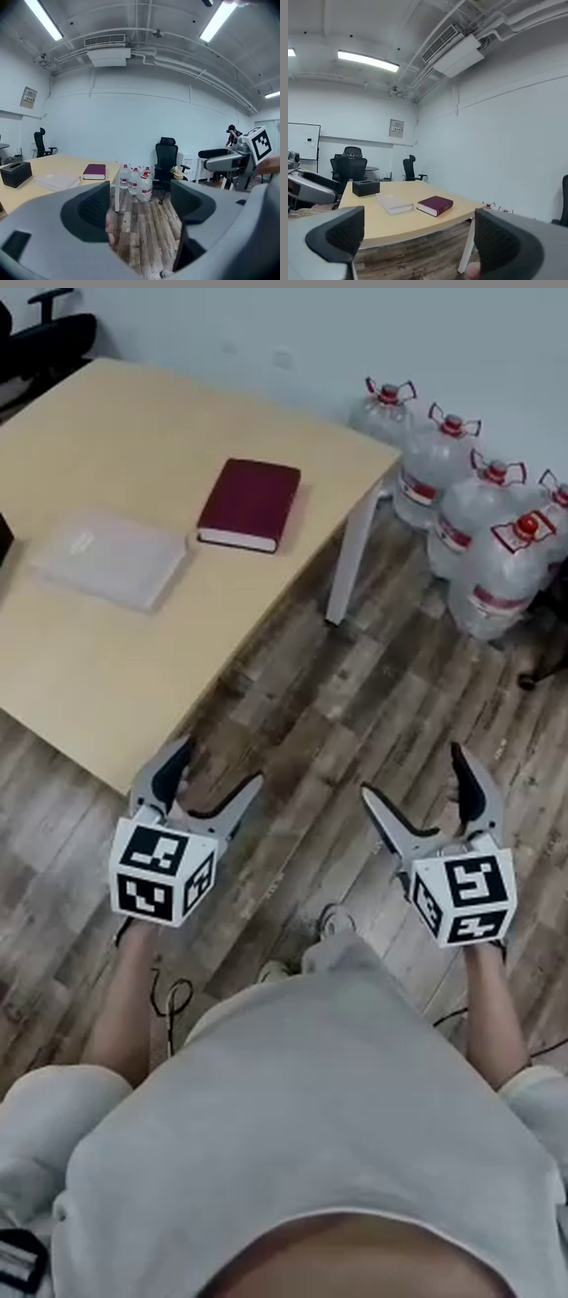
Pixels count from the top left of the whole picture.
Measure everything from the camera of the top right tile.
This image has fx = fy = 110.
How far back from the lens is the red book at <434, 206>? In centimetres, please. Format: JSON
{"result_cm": 60.7}
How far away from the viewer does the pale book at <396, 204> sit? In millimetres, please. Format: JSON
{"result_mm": 592}
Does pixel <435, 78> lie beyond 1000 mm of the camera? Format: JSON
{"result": true}
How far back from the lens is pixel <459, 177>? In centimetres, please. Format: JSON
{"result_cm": 201.5}
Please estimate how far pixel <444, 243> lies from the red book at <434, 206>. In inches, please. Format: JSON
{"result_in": 40.6}
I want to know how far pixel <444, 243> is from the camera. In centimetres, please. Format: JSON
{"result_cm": 107.7}
